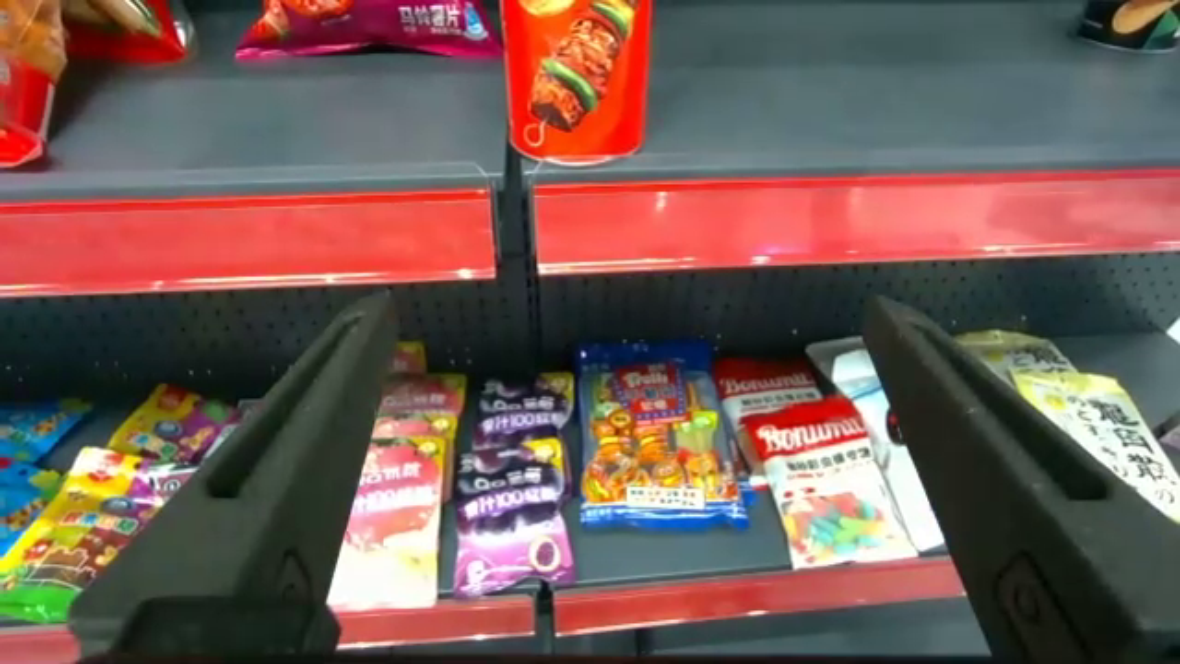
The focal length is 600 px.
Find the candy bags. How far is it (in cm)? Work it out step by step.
Location: (655, 443)
Endpoints: (586, 436), (724, 434)
Apparent size = √((724 − 586)² + (436 − 434)²) = 138 px
Real size ≈ 14.6 cm
Distance from the camera = focal length × real size / apparent size = 600 × 14.6 / 138 = 63.5 cm
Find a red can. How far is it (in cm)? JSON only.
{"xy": [578, 76], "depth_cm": 24.7}
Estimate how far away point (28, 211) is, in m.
0.252
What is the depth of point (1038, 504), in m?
0.076
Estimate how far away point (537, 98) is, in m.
0.257
